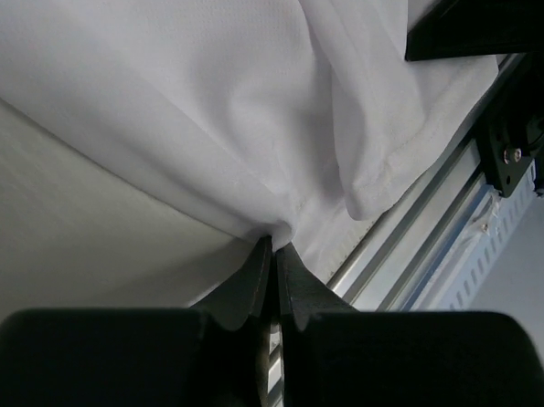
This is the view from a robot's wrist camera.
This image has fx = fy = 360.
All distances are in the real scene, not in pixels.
Tell me how far it is between the point at 462,217 and the point at 314,37. Answer in a sentence.
The distance separating the point at 462,217 and the point at 314,37 is roughly 17.1 cm.
Distance, the point at 246,163 to the point at 56,61? Answer in a sentence.
The Euclidean distance from the point at 246,163 to the point at 56,61 measures 6.8 cm.
Is it the point at 314,37 or the point at 462,217 that's closer to the camera? Answer in a sentence.
Comparing the point at 314,37 with the point at 462,217, the nearer to the camera is the point at 314,37.
Check the photo: how much farther is the point at 427,159 than the point at 34,361? Answer in a sentence.
The front-to-back separation from the point at 34,361 back to the point at 427,159 is 16.8 cm.
